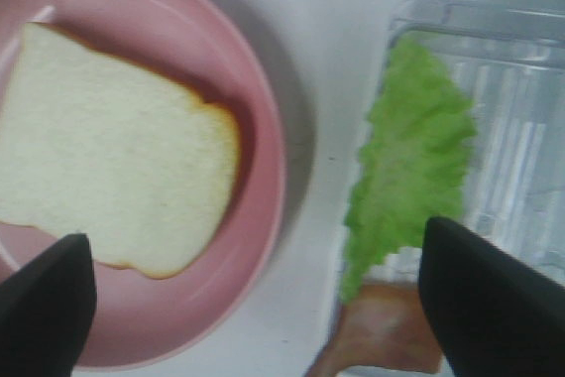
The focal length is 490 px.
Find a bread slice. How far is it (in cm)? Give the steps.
Pixel: (107, 151)
Endpoints: (0, 116), (228, 201)
Size in pixels = √((228 - 0)² + (201 - 116)²) = 243 px
Actual size ≈ 12.4 cm
Distance from the camera = focal length × actual size / size in pixels = 490 × 12.4 / 243 = 25.0 cm
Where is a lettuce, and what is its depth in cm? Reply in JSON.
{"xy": [413, 158], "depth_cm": 23.9}
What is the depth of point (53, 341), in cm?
9.8
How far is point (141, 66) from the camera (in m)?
0.248
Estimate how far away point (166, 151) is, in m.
0.242
